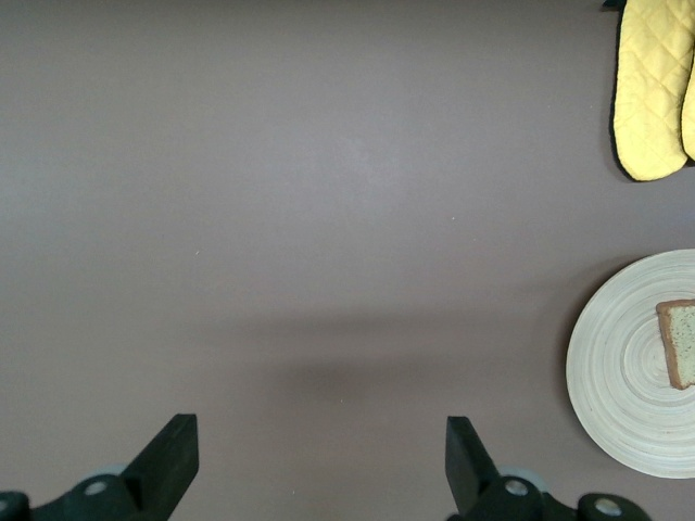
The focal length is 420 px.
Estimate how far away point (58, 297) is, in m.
0.571
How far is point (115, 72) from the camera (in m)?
0.543
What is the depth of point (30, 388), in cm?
58.3
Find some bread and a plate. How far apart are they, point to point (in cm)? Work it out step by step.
Bread: at (679, 342), depth ≈ 54.4 cm
Plate: at (619, 369), depth ≈ 54.6 cm
Offset across the image ≈ 8.5 cm
Depth offset = 54.6 - 54.4 = 0.2 cm
Distance = sqrt(offset across the image^2 + depth offset^2) = sqrt(8.5^2 + 0.2^2) = 8.5 cm
